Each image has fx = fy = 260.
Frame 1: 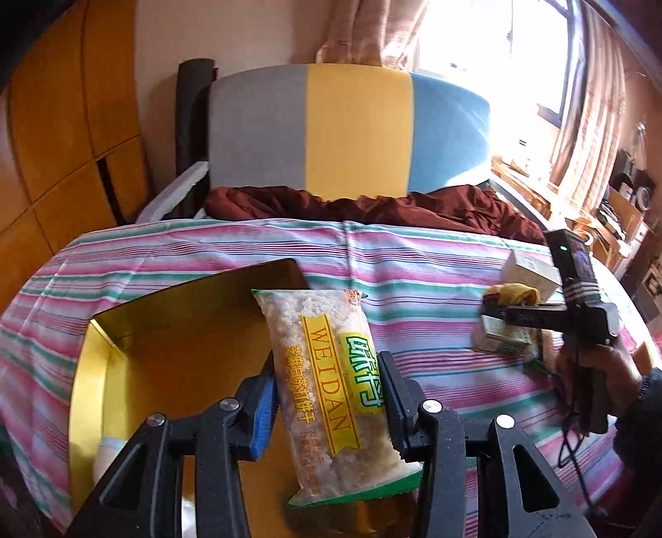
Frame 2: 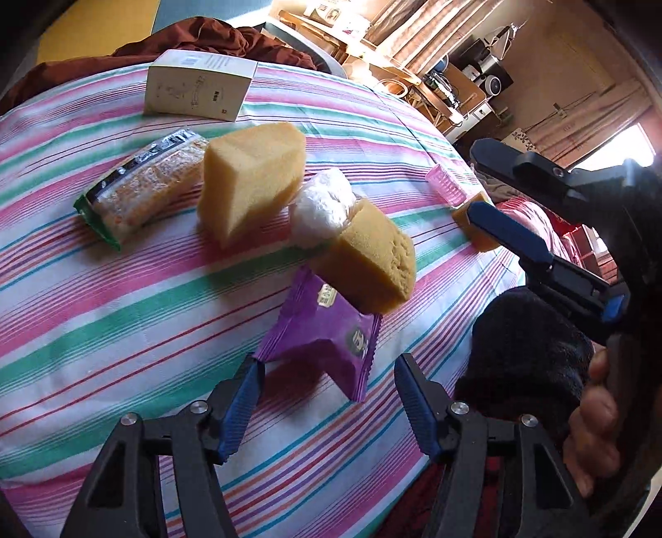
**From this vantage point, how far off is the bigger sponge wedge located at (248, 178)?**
~111 mm

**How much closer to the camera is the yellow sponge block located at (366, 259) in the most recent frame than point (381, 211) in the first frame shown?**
305 mm

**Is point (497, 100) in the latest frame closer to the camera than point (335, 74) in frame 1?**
nope

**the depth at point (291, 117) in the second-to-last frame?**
~747 mm

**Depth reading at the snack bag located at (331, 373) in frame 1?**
~102 mm

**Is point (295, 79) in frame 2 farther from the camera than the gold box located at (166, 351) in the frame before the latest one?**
yep

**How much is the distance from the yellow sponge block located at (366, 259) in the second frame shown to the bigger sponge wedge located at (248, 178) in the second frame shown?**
~79 mm

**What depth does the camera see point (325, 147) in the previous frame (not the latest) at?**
~813 mm

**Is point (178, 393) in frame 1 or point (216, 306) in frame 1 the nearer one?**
point (178, 393) in frame 1

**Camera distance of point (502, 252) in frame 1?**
~419 mm

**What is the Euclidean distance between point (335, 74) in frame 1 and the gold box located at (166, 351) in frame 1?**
~959 mm

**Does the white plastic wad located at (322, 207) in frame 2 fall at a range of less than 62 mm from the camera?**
nope

